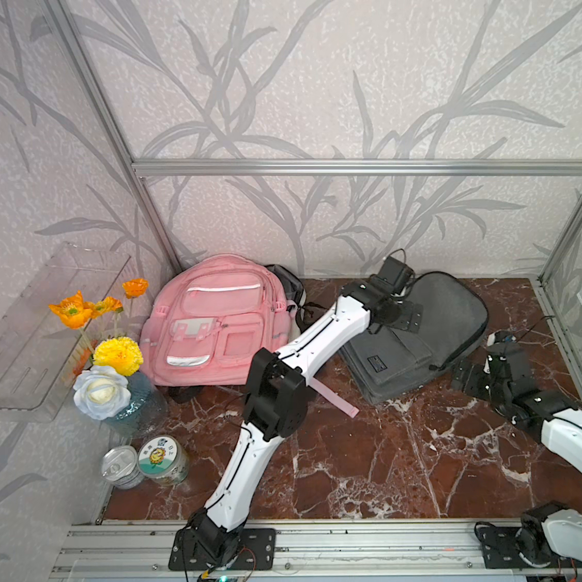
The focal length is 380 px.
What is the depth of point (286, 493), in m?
0.823
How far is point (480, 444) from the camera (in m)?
0.893
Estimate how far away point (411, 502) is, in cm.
81.2
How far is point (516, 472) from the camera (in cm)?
84.8
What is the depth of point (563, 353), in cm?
106.9
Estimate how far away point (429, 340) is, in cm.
102.6
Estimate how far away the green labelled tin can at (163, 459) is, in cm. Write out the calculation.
Endpoints: (163, 434), (163, 484)
Physical span ≈ 10.0 cm
Span in the image = 484 − 434 = 50 px
Distance from the camera = focal length × physical span ÷ span in the image = 380 × 10.0 ÷ 50 = 76.0 cm
